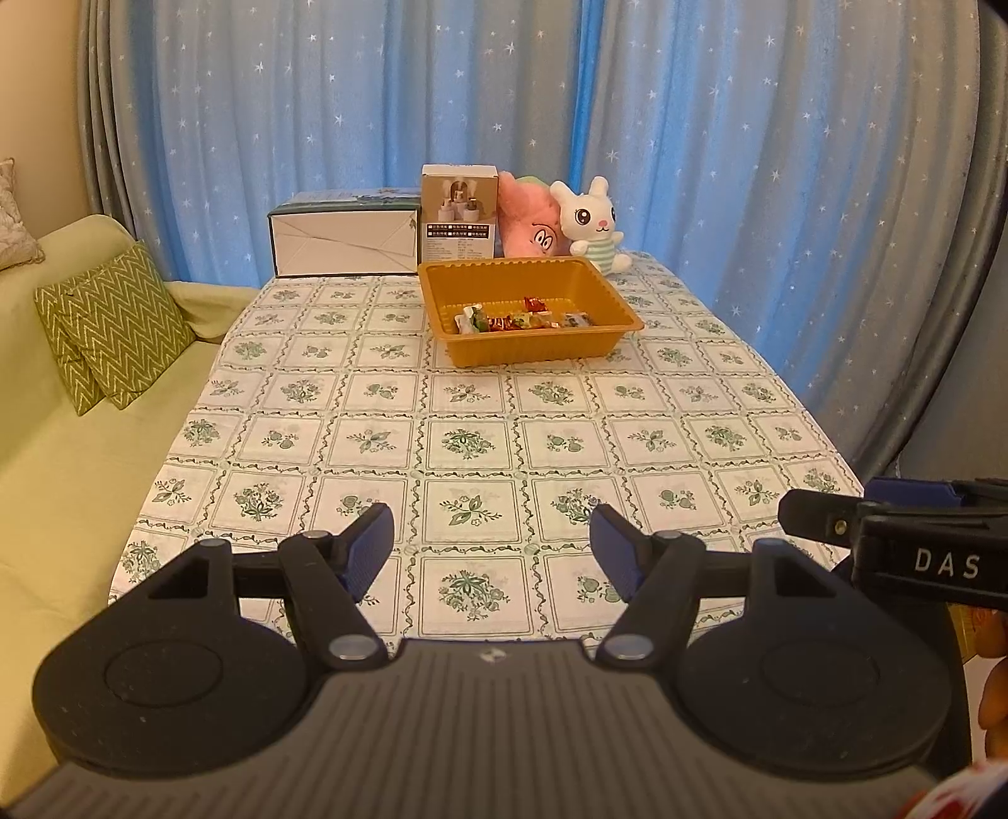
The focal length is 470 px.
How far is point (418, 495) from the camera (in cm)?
42.8
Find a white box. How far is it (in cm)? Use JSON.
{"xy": [327, 231], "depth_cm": 76.0}
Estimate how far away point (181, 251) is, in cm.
125.0
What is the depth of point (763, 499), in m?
0.433
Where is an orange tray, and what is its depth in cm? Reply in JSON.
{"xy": [568, 283], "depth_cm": 74.3}
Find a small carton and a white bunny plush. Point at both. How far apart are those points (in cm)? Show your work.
Small carton: pixel (457, 194), depth ≈ 76.5 cm
White bunny plush: pixel (586, 214), depth ≈ 78.5 cm
Gap in the image plane ≈ 23.0 cm
Depth gap = 78.5 - 76.5 = 2.0 cm
Total distance = sqrt(gap in the image plane^2 + depth gap^2) = sqrt(23.0^2 + 2.0^2) = 23.1 cm
